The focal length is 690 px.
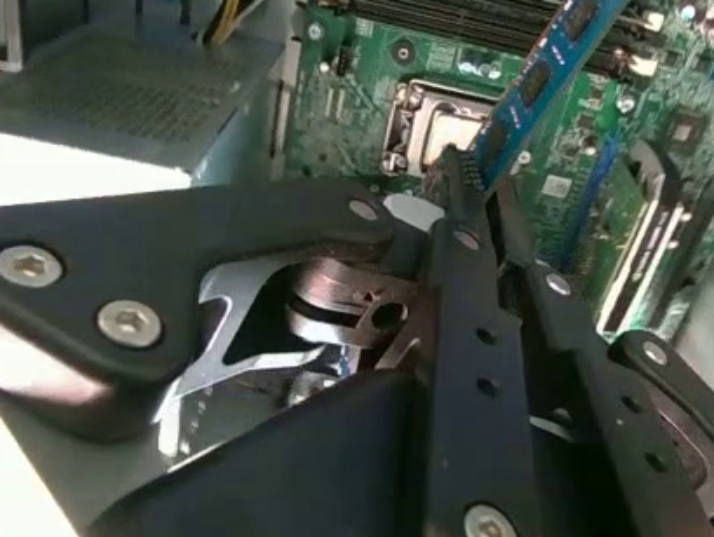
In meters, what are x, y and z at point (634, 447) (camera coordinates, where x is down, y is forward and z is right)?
(0.023, 0.086, 0.035)

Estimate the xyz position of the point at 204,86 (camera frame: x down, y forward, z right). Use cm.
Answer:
(-7.4, 28.3, -6.1)

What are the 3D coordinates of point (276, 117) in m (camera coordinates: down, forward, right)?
(-0.078, 0.361, -0.041)

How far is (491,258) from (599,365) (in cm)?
2.7

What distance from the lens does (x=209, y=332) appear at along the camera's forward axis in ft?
0.321

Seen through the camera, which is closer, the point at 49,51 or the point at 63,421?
the point at 63,421

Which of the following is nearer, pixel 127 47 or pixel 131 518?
pixel 131 518

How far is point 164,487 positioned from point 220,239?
0.038 meters

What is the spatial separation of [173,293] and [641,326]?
0.365m

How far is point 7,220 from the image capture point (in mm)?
82

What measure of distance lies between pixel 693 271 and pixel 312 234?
33.3cm

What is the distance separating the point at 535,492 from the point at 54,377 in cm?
5.1

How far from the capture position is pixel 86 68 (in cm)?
27.9

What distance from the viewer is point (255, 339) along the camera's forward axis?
111 millimetres

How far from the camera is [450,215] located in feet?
0.436

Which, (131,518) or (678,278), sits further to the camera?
(678,278)

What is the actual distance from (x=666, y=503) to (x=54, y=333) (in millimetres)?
70

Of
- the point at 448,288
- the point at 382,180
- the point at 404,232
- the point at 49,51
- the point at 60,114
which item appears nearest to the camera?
the point at 448,288

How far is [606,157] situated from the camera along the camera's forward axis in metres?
0.335

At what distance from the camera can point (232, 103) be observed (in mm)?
273

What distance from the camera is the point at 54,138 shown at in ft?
0.735

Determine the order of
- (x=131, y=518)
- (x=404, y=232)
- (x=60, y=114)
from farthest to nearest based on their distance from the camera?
1. (x=60, y=114)
2. (x=404, y=232)
3. (x=131, y=518)

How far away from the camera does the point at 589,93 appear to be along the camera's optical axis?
0.330 metres
